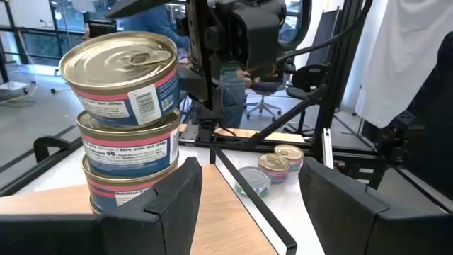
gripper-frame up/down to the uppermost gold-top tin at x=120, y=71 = up by 3.9 cm
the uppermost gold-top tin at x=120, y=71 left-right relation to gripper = left
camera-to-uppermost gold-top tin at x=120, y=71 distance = 16.7 cm
